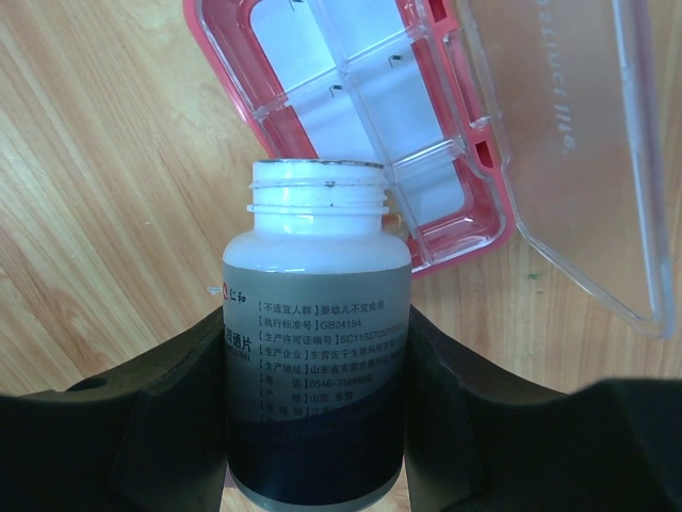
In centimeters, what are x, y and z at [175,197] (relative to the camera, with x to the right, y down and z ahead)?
(-6.2, -2.1, 15.8)

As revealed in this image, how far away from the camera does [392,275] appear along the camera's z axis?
3.85 inches

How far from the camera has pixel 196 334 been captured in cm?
10.7

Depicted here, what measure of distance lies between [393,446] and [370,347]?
0.031 metres

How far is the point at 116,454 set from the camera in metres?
0.059

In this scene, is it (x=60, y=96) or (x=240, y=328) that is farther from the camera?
(x=60, y=96)

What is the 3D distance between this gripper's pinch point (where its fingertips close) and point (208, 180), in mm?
63

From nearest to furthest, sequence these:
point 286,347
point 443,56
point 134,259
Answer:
point 286,347, point 443,56, point 134,259

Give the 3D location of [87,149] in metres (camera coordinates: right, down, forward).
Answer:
(-0.091, -0.038, 0.150)

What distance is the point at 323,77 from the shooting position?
0.129 m

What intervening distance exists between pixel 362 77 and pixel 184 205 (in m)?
0.082

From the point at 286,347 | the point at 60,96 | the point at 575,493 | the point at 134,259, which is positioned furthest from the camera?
the point at 134,259

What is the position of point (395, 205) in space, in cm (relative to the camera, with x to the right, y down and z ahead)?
(2.1, -1.7, 15.0)

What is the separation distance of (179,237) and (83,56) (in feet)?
0.228

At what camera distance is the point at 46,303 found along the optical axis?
0.616 ft

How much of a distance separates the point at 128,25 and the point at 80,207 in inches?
2.85

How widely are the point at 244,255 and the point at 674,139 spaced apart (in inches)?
5.84

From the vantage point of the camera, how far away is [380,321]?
0.316 ft

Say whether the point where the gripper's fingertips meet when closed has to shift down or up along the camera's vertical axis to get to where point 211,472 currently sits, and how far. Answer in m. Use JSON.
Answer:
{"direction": "down", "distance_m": 0.035}

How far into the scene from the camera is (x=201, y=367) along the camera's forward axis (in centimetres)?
9.5

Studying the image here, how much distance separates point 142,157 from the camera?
151 millimetres

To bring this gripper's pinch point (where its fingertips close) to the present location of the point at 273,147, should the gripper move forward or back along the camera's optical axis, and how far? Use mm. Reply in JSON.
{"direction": "back", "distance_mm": 18}

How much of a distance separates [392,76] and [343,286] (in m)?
0.074

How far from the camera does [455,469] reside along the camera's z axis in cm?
6.7

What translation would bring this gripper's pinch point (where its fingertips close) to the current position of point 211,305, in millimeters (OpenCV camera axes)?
(-50, 4, 36)

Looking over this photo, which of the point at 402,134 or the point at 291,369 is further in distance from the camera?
the point at 402,134

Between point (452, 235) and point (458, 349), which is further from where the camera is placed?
point (452, 235)
